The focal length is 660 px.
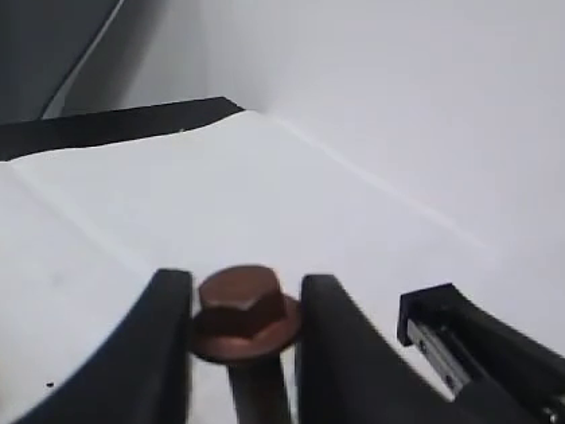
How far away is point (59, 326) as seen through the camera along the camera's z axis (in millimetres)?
437

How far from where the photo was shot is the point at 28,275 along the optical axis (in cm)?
46.7

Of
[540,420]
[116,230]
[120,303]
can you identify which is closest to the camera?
[540,420]

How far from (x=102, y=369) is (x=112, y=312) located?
0.40 metres

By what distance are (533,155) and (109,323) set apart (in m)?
0.48

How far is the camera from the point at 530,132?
71.6cm

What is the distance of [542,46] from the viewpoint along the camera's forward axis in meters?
0.69

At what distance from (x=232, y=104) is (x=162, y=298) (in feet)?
2.66

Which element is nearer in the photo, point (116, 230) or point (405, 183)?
point (116, 230)

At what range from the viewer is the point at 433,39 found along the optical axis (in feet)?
2.46

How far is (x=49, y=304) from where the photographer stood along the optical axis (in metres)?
0.45

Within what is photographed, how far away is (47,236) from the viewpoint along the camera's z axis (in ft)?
1.68

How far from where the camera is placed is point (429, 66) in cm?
75.9

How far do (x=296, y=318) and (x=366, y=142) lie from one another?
725 millimetres

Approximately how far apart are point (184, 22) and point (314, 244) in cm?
45.7

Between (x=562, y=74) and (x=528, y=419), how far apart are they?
598 millimetres

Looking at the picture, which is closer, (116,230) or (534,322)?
(116,230)

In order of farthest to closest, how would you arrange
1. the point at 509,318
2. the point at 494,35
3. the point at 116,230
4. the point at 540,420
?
the point at 494,35 → the point at 509,318 → the point at 116,230 → the point at 540,420

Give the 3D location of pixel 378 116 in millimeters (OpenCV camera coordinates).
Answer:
(117, -116, 807)

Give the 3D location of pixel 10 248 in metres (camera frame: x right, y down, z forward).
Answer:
(-0.201, 0.027, 0.485)

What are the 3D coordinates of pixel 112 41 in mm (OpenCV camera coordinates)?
(-271, -272, 1024)

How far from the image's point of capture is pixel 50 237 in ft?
1.68

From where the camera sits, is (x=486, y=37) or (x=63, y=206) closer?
(x=63, y=206)
